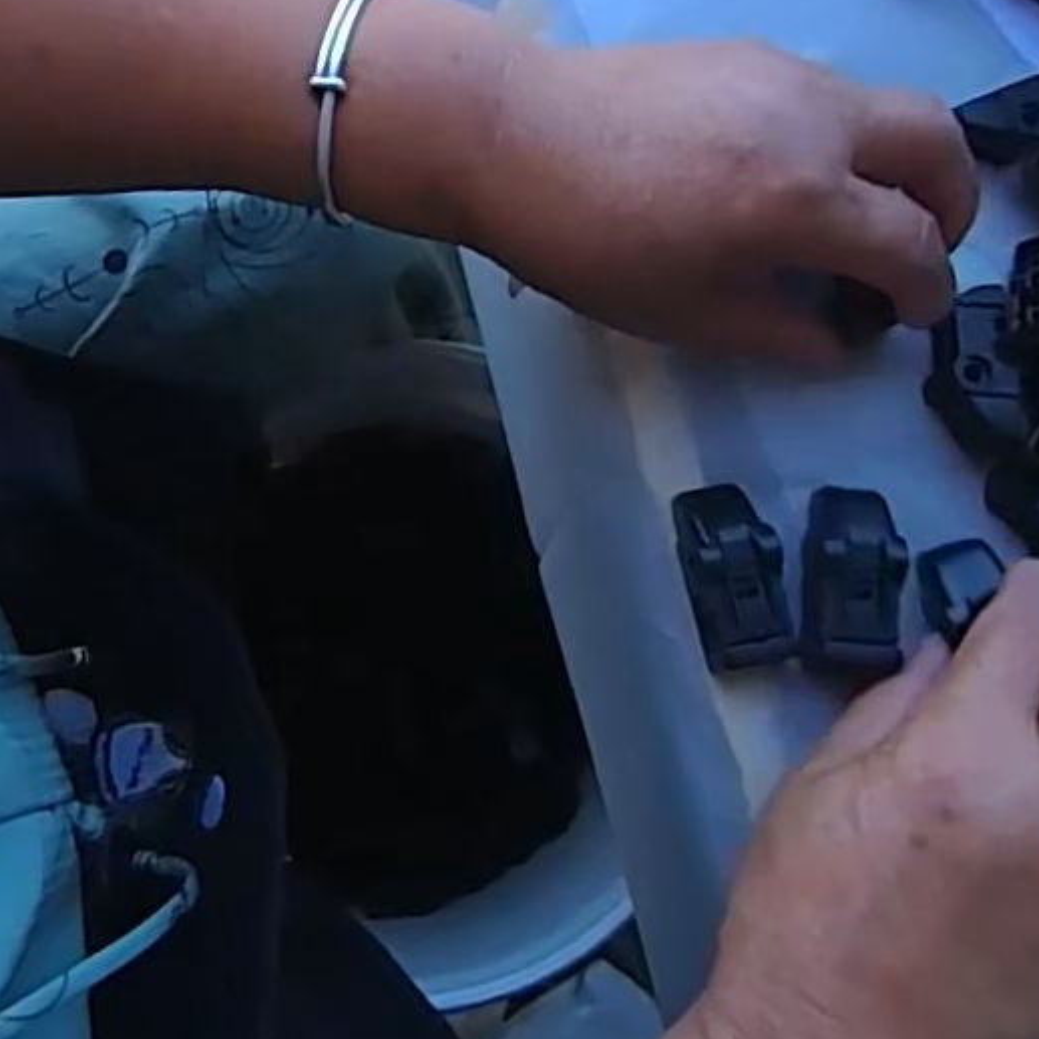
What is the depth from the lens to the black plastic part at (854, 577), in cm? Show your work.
Edges: (851, 488), (851, 691)
Real size across the view ≈ 5.5 cm
Apparent size = 691 − 488 = 203 px
Focal length ≈ 1160 px
Depth = focal length × real size / apparent size = 1160 × 5.5 / 203 = 31.4 cm
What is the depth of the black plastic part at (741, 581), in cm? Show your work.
Edges: (716, 485), (751, 675)
Real size across the view ≈ 5.2 cm
Apparent size = √((751 − 716)² + (675 − 485)²) = 193 px
Depth = focal length × real size / apparent size = 1160 × 5.2 / 193 = 31.3 cm
